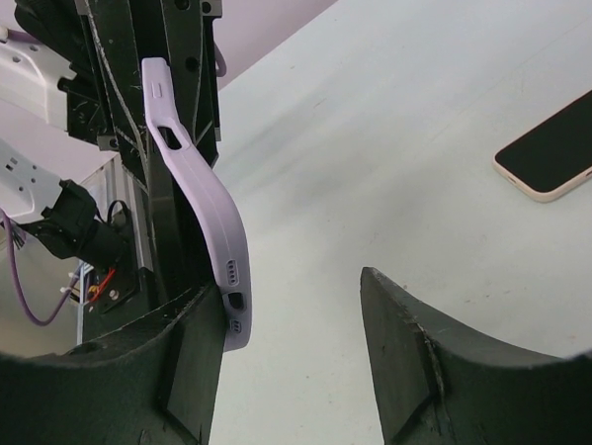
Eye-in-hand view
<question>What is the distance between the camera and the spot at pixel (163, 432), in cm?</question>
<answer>7.6</answer>
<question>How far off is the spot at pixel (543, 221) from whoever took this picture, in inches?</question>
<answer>13.2</answer>
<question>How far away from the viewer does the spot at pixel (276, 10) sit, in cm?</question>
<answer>74.6</answer>
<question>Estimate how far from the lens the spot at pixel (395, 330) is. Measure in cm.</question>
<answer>9.7</answer>
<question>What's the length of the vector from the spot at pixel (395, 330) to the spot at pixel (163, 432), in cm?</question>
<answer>5.7</answer>
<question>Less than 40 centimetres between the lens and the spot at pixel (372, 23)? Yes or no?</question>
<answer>No.</answer>
